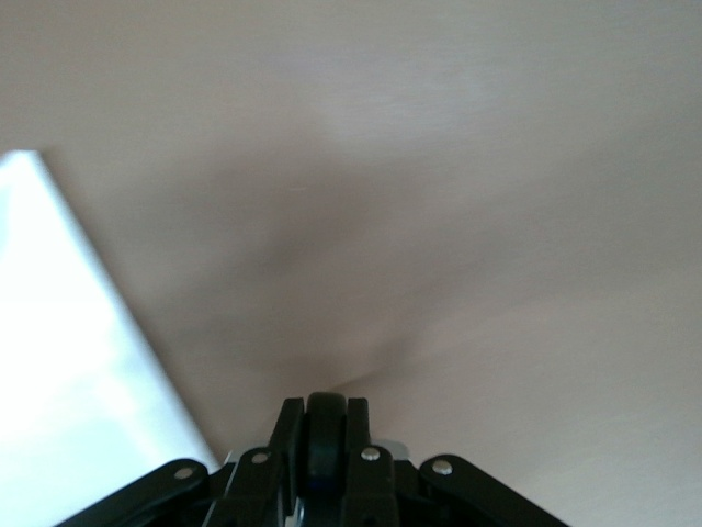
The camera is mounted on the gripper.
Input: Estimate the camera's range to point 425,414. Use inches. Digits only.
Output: 9.4
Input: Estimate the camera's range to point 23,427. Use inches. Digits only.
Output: 9.4
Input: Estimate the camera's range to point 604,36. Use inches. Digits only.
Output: 7.5
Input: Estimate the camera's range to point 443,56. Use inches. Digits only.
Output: 7.6
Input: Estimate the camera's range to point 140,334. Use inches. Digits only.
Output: 8.9
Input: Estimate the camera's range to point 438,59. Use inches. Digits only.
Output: 7.6
